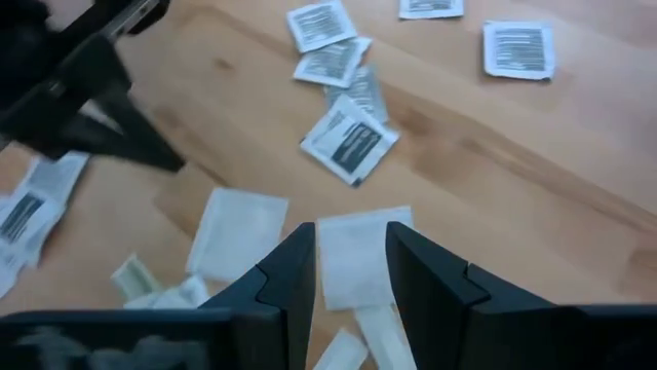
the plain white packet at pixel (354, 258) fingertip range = 11.3 centimetres
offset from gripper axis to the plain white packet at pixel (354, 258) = 0.7 centimetres right, 6.6 centimetres down
